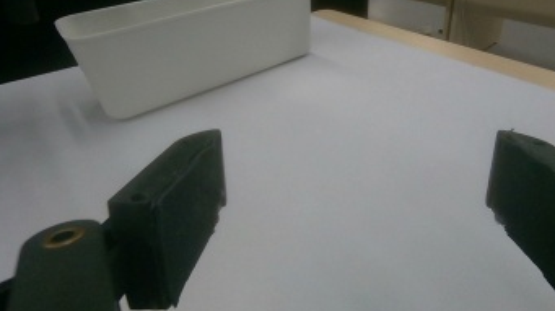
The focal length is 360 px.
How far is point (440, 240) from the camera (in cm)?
23.0
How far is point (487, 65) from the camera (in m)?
0.48
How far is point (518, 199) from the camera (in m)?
0.09
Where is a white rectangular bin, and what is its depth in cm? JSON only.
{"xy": [163, 48], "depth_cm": 35.6}
